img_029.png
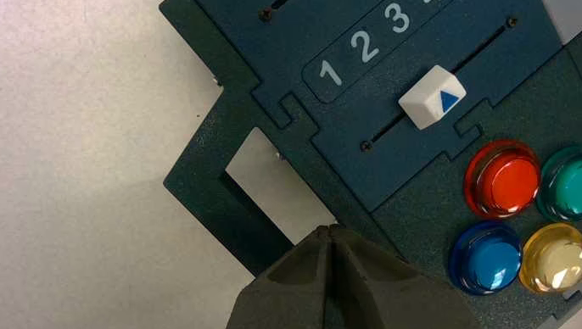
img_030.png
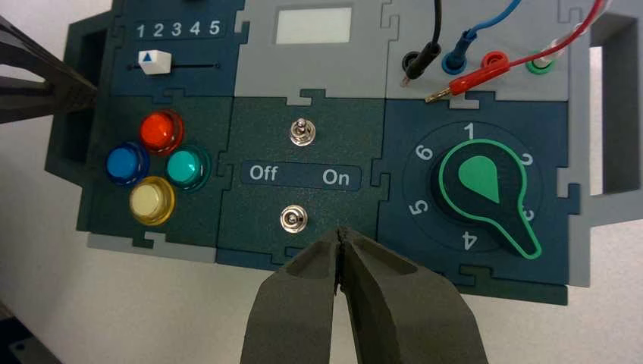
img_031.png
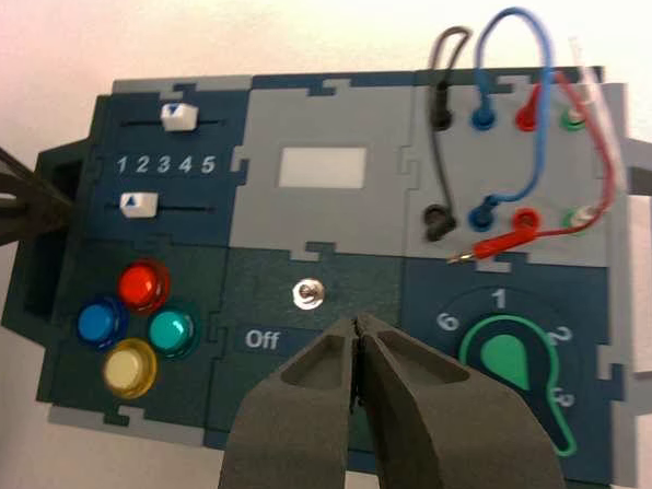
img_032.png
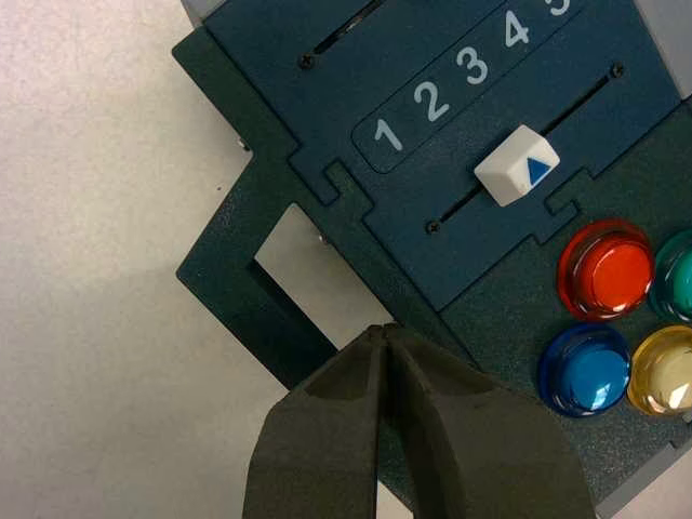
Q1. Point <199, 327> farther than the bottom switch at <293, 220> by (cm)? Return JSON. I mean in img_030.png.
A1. {"estimate_cm": 9.4}

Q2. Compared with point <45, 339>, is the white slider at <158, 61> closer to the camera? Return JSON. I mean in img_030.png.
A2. {"estimate": true}

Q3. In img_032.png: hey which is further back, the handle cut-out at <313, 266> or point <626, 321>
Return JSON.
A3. {"estimate": "handle cut-out at <313, 266>"}

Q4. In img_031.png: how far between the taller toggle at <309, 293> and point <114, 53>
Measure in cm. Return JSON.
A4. {"estimate_cm": 32.8}

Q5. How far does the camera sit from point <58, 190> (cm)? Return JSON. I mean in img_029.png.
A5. {"estimate_cm": 20.3}

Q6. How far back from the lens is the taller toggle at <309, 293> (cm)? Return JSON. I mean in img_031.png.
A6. {"estimate_cm": 25.1}

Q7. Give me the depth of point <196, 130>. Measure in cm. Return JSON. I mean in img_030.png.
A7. {"estimate_cm": 21.7}

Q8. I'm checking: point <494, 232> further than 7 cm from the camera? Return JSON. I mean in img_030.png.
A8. {"estimate": true}

